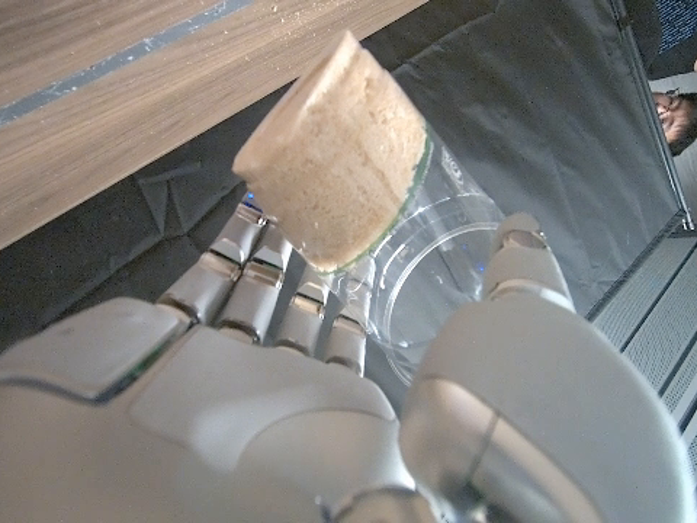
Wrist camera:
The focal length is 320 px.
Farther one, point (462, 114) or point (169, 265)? Point (462, 114)
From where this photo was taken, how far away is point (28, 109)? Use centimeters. 21.8 centimeters
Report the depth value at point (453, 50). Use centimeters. 71.0 centimeters
